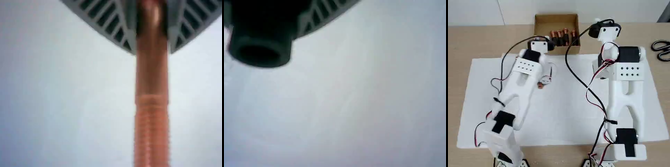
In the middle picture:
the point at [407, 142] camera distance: 11.0 in
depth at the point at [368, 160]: 11.2 in
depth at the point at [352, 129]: 10.9 in
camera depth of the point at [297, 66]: 10.3 in
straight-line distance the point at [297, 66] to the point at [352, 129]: 5.7 in
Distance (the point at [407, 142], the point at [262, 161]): 10.3 in
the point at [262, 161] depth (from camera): 11.2 in
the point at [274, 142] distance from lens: 11.0 in
